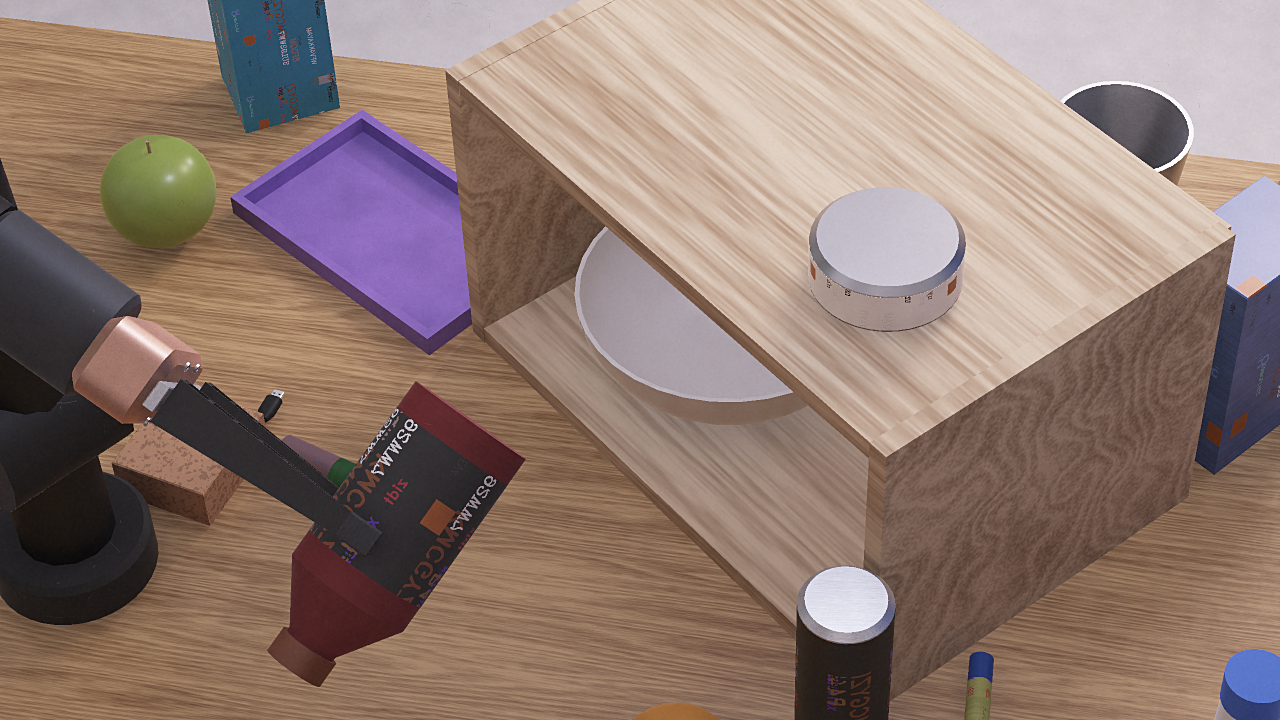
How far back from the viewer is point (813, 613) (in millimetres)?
1458

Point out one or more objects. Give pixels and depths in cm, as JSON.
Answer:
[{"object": "bottle", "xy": [419, 523], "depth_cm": 123.8}, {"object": "battery", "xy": [979, 686], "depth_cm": 156.9}]

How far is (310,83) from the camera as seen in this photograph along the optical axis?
1924mm

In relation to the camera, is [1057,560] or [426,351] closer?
[1057,560]

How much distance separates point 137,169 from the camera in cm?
180.9

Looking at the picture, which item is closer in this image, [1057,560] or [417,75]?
[1057,560]

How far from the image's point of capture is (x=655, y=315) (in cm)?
177.0

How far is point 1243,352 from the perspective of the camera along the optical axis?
161.5 centimetres

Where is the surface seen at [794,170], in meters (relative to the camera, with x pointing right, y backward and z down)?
(0.089, -1.561, -0.109)

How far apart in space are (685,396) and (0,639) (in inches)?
17.18

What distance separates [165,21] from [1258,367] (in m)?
1.810

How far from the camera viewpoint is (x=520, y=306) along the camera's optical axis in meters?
1.789

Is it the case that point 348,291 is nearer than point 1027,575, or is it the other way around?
point 1027,575

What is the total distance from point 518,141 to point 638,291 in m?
0.206

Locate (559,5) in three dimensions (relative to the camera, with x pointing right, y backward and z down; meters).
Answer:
(-0.093, -3.148, -0.411)

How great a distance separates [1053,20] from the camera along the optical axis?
3.104 m

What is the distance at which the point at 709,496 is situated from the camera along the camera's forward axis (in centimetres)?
167.4

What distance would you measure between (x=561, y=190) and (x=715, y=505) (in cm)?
23.4
